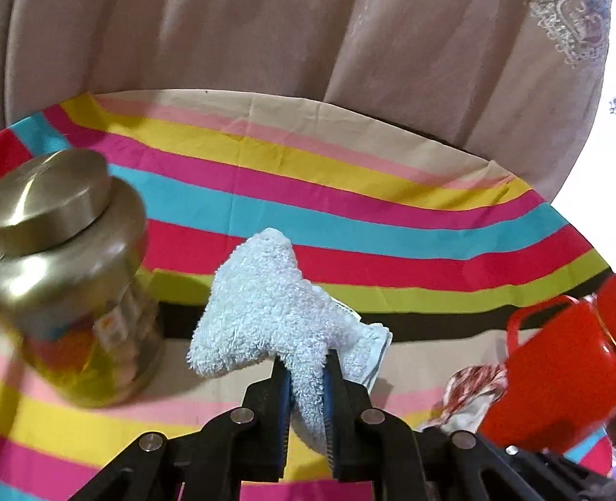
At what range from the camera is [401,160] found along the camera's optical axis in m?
0.472

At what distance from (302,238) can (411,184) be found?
0.226m

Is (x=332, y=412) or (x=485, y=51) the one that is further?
(x=485, y=51)

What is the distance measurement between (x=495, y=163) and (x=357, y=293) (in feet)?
1.400

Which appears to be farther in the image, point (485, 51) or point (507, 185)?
point (507, 185)

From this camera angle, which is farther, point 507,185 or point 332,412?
point 507,185

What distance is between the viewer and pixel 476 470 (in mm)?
48

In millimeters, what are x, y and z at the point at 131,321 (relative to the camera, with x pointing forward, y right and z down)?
(173, -119, 45)

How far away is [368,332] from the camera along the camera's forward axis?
0.448ft

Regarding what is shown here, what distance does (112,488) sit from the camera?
41mm

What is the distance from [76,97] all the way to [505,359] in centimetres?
70.5

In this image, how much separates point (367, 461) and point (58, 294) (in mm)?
154

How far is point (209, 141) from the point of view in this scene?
39.2cm

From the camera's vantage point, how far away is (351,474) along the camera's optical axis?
5.9 cm

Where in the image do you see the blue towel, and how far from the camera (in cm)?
(260,302), 13.4 cm

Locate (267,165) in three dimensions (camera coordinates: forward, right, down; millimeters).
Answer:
(423, -58, -123)

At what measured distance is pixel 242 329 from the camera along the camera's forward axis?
127mm

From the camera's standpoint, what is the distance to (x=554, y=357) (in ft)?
0.575
